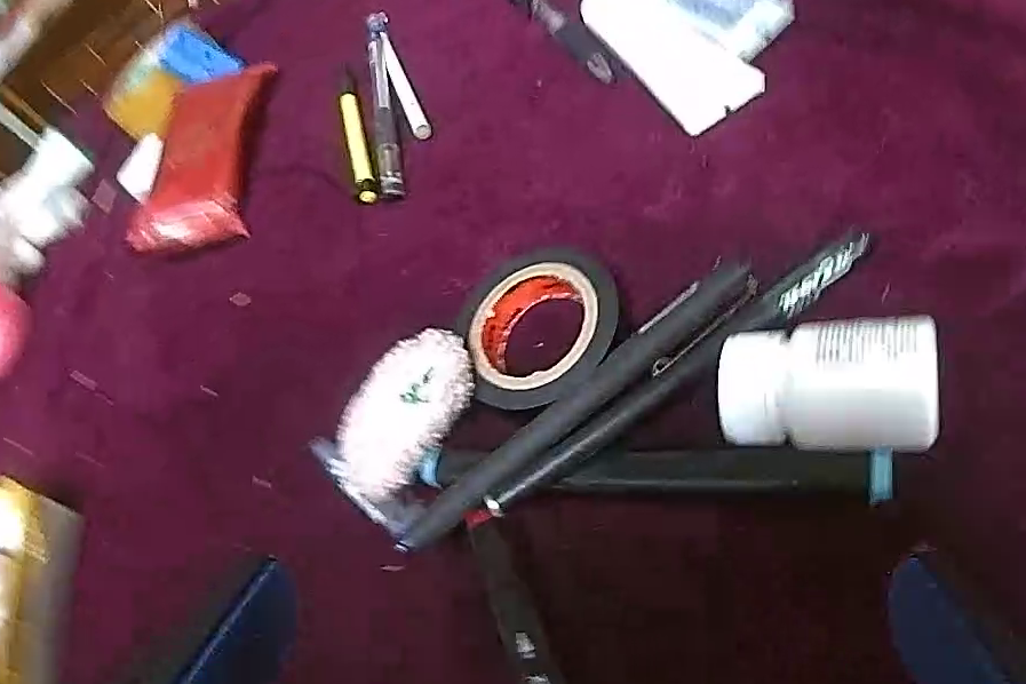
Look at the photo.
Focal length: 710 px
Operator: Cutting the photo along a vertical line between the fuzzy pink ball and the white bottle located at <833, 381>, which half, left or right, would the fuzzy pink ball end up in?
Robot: left
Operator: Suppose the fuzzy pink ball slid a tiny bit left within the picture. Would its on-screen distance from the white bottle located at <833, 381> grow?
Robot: yes
